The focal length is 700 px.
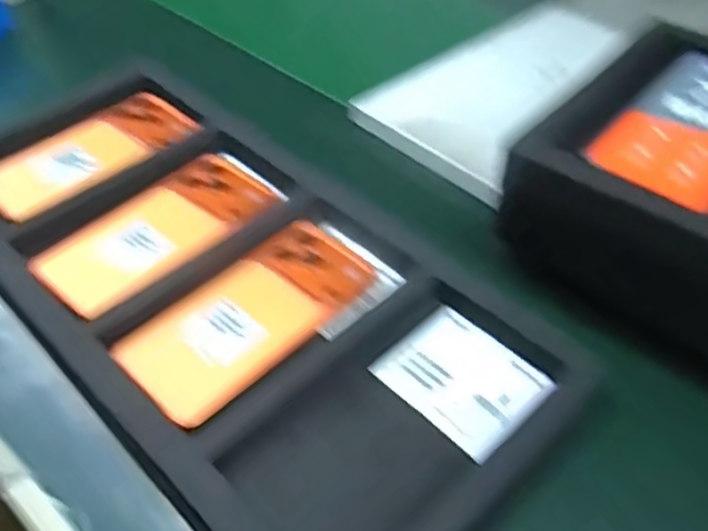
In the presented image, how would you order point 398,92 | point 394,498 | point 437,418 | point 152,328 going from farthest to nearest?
point 398,92, point 152,328, point 437,418, point 394,498

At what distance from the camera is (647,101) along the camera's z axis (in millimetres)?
449

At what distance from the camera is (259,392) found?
16.17 inches

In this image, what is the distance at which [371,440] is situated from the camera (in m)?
0.393

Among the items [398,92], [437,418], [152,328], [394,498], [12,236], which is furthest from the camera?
[398,92]

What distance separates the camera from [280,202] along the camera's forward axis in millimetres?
511

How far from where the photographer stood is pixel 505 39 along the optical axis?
67.0 centimetres

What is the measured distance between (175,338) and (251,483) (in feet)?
0.362

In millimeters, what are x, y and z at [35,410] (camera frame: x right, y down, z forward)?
(-193, 88, 435)

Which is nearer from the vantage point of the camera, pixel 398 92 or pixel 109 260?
pixel 109 260

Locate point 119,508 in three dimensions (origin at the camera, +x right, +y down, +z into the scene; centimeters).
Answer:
(-12.7, 13.1, 38.5)

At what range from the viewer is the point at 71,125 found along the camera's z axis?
59.3 cm

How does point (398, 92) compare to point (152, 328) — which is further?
point (398, 92)

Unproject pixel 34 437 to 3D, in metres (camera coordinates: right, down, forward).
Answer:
(-0.188, 0.101, 0.422)

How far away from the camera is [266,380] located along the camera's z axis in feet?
1.366

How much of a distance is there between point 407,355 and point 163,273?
0.568 ft

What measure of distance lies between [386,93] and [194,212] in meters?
0.213

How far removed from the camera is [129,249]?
1.618ft

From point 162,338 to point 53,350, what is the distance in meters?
0.064

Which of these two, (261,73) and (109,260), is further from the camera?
(261,73)

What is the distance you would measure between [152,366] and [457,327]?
7.44 inches

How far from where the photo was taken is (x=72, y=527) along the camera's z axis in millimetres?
384

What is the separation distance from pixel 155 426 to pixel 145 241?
14.8 cm
